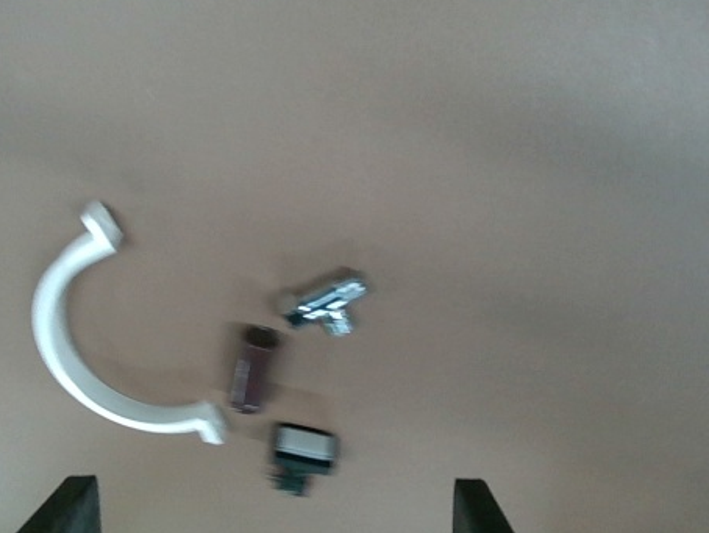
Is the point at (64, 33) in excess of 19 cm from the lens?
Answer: Yes
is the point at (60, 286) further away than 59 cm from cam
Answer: No
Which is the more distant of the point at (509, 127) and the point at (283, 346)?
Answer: The point at (283, 346)
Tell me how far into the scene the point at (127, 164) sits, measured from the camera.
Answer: Around 39.4 cm
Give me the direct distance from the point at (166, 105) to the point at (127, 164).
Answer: Around 4.9 cm
